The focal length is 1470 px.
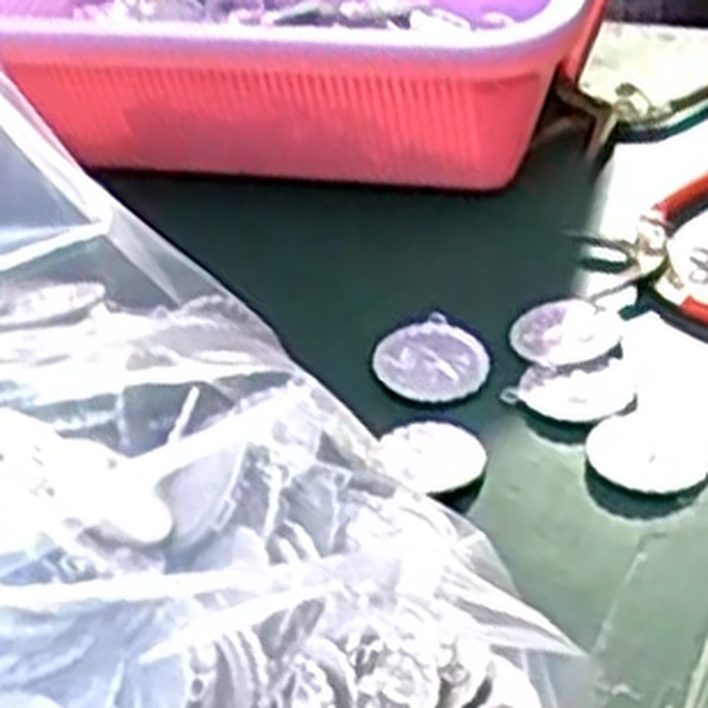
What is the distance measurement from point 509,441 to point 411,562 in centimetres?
8.7

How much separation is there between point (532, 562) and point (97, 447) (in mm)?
128

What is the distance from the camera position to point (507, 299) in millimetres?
530

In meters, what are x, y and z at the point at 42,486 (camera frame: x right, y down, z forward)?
(-0.080, 0.034, 0.373)

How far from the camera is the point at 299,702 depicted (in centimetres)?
34.4

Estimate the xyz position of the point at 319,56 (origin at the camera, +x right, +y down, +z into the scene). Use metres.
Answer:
(-0.012, -0.103, 0.522)

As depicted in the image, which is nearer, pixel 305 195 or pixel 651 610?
pixel 651 610

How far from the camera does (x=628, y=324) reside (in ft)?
1.64

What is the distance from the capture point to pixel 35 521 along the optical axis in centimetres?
36.8

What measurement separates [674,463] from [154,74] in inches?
9.60

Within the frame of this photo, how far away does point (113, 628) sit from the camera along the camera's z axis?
0.36 meters

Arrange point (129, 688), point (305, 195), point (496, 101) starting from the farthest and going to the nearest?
1. point (305, 195)
2. point (496, 101)
3. point (129, 688)

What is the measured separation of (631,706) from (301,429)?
0.383 feet

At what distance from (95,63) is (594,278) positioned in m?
0.20

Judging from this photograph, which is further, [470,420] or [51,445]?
[470,420]

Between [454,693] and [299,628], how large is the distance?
4.1 cm

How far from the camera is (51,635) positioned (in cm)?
36.5

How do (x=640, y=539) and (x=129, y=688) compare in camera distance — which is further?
(x=640, y=539)

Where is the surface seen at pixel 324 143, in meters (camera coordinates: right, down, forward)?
(-0.011, -0.079, 0.561)

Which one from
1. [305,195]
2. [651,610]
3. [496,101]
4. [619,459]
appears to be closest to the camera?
[651,610]

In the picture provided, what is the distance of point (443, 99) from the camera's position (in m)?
0.52

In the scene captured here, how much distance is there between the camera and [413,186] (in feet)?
1.87

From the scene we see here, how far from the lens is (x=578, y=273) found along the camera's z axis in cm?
52.9
